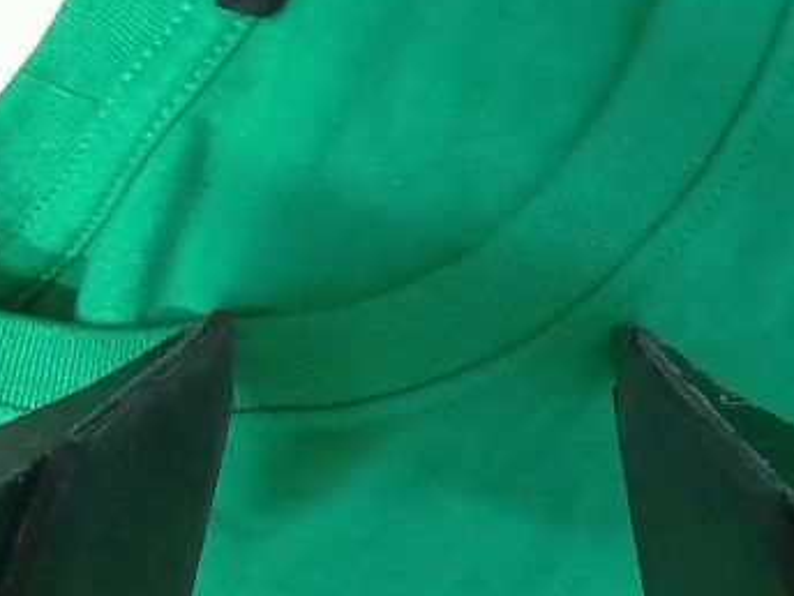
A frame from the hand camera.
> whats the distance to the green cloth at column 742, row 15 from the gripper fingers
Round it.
7 centimetres
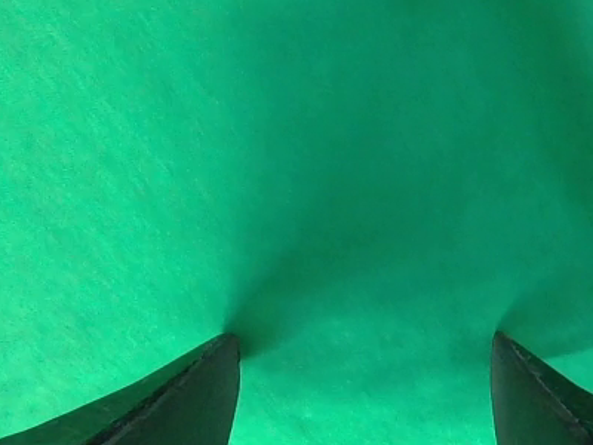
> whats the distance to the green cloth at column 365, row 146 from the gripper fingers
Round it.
5 centimetres
